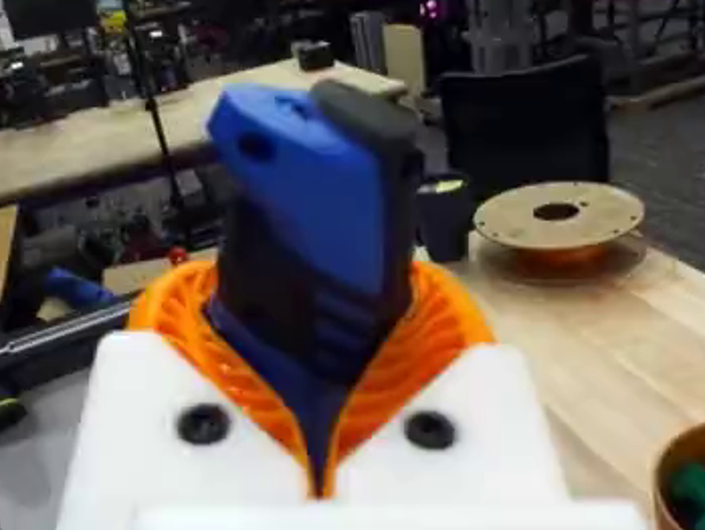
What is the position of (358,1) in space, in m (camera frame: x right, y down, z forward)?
(0.033, -1.561, 4.307)

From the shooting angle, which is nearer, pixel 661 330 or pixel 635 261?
pixel 661 330

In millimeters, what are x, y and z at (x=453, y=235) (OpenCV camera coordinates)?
(134, -40, 1003)

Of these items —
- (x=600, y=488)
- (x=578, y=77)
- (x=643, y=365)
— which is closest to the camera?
(x=600, y=488)

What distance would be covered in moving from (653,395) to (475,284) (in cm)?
28.5

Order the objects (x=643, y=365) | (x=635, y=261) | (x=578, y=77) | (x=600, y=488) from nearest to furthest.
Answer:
1. (x=600, y=488)
2. (x=643, y=365)
3. (x=635, y=261)
4. (x=578, y=77)

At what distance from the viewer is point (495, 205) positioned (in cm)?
104.1

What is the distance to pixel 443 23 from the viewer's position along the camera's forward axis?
3.960 metres

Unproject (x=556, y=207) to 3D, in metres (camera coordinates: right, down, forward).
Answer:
(0.275, -0.079, 1.023)

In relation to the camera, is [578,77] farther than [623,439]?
Yes

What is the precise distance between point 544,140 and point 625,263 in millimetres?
700

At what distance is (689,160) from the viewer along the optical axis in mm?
3328

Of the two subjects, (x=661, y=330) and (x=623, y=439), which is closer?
(x=623, y=439)

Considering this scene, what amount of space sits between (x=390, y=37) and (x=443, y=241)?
9.881 feet

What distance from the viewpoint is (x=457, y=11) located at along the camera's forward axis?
3.941 metres

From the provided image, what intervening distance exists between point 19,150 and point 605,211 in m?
1.995

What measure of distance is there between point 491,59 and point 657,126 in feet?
3.294

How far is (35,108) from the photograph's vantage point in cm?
288.1

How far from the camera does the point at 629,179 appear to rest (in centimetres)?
325.4

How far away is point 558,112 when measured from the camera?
1561 mm

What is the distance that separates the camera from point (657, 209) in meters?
2.937

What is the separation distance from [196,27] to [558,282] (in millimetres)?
4021

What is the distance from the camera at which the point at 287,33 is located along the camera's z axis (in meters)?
4.410
